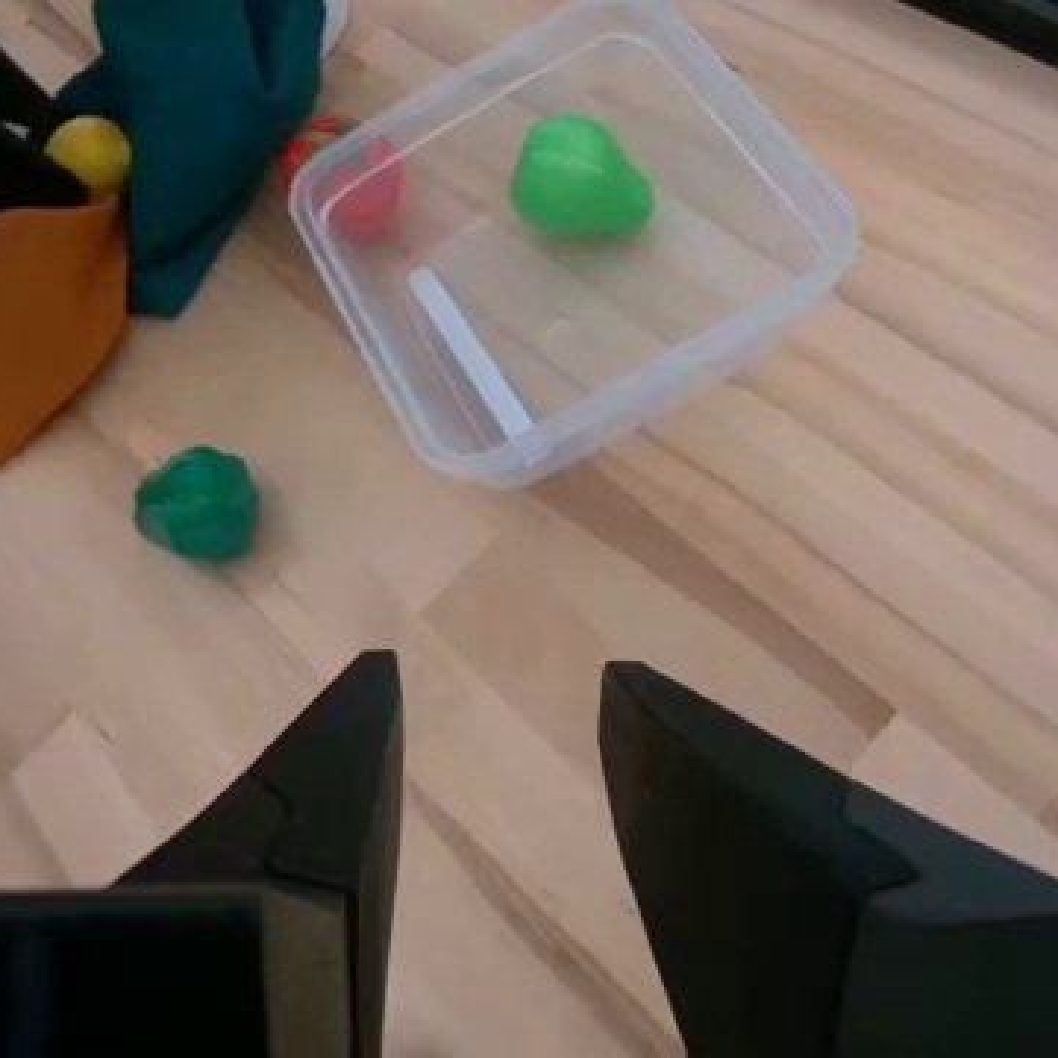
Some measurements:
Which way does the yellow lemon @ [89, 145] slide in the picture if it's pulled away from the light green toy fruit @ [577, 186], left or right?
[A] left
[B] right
[A]
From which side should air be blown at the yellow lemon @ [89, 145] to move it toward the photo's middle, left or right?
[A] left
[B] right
[A]
